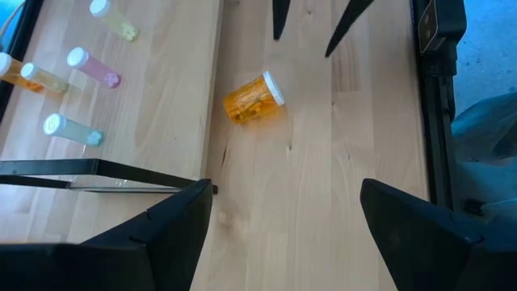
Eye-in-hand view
Which side of the pink bottle seen at column 81, row 61 is the midpoint between the pink bottle seen at column 81, row 61 and the yellowish pill bottle seen at column 255, row 100, right or left? Answer: right
If the gripper moved sideways into the pink bottle seen at column 81, row 61, which side of the gripper, left or right, would lead into the contact, as the camera sees it? Answer: left
